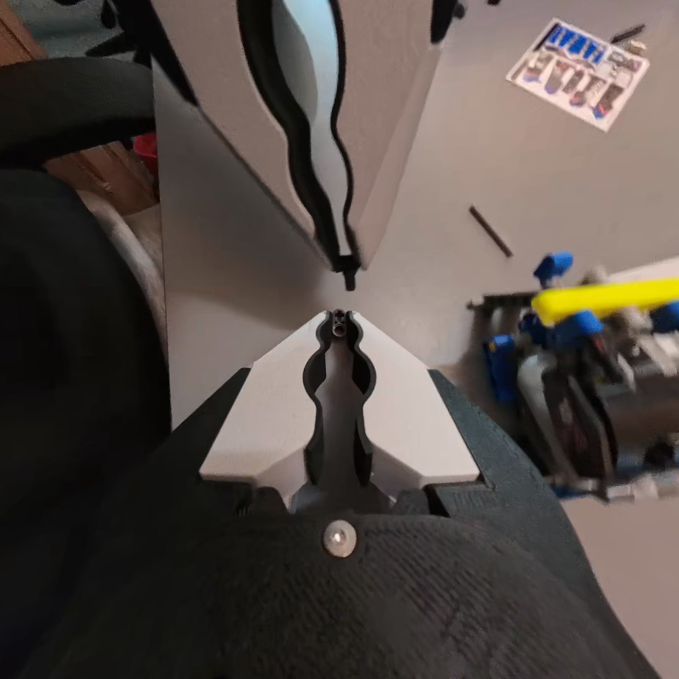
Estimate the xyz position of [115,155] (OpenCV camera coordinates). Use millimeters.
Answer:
(-548, -450, 698)

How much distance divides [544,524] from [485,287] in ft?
0.436

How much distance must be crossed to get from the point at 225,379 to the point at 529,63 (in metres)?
0.309

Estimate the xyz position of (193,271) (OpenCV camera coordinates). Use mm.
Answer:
(-82, -39, 161)

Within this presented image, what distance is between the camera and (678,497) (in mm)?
134

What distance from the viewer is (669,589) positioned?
4.89 inches

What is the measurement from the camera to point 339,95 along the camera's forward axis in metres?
0.068

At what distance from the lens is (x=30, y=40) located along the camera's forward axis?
51.6 centimetres

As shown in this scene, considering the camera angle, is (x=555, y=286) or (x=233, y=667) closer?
(x=233, y=667)

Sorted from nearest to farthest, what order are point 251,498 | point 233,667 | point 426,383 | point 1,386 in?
point 233,667 → point 251,498 → point 426,383 → point 1,386

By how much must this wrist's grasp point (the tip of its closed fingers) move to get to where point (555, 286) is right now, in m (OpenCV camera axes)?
(0.091, -0.008, -0.032)

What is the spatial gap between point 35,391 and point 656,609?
285 mm

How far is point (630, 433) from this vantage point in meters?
0.075

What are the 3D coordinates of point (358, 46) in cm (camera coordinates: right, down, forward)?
(0.4, -6.3, 6.2)

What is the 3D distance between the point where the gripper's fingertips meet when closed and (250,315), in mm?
49

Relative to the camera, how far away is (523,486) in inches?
2.43

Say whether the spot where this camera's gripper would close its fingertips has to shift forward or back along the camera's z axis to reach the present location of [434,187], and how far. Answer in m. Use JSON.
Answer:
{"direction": "forward", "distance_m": 0.028}

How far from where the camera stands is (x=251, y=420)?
7.6cm

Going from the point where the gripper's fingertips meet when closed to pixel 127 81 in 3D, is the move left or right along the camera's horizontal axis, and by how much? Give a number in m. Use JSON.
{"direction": "left", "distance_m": 0.183}

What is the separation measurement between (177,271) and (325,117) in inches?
5.58

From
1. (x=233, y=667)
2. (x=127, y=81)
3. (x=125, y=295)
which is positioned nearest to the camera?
(x=233, y=667)

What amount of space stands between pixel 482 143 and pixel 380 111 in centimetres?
16.8

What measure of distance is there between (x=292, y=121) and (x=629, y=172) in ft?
0.769

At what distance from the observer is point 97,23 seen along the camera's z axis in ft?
4.003

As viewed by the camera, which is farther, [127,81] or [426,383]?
[127,81]

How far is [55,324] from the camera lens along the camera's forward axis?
0.140m

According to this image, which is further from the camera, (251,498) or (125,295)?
(125,295)
